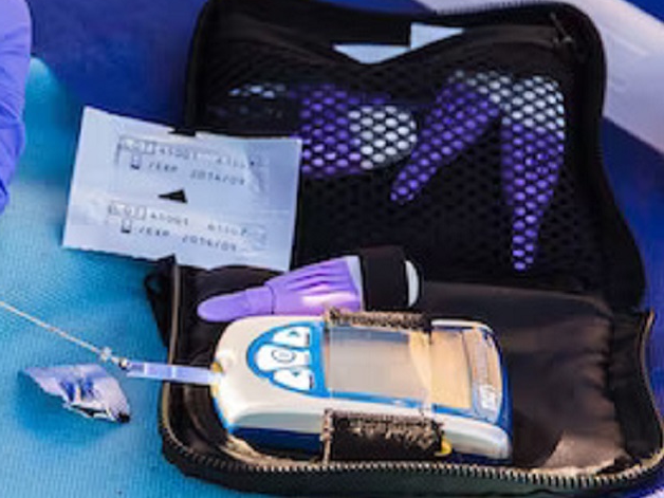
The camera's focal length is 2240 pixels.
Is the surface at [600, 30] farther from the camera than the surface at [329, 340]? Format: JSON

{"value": true}

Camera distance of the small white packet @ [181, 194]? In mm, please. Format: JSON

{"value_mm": 726}

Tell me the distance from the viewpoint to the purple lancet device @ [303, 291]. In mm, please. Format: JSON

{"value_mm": 669}

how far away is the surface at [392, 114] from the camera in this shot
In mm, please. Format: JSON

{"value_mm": 730}

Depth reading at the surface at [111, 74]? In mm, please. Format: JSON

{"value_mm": 780}

